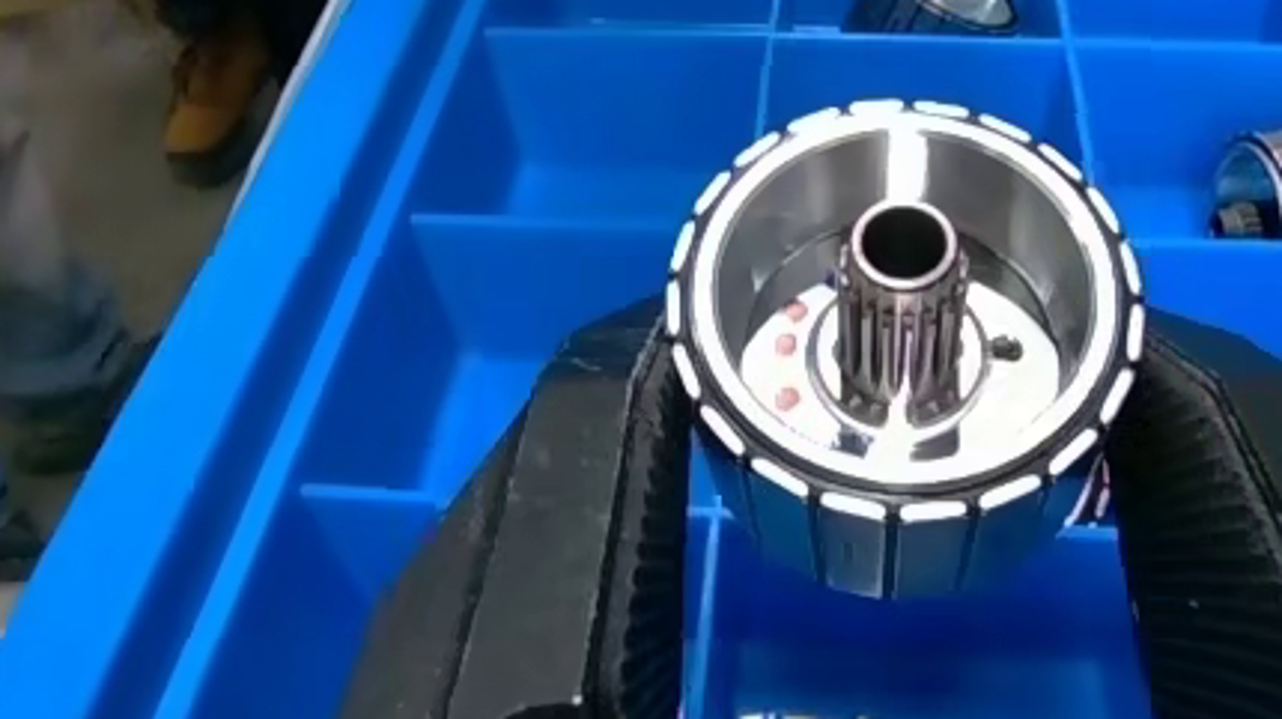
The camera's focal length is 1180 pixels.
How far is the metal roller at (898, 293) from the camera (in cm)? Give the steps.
Actual size: about 3.6 cm
Edges: (838, 112), (993, 576)
Apparent size = sqrt((993 - 838)^2 + (576 - 112)^2) = 489 px
Distance = focal length * actual size / apparent size = 1180 * 3.6 / 489 = 8.7 cm
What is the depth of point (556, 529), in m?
0.068
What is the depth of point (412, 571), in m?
0.066
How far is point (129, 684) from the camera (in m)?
0.119
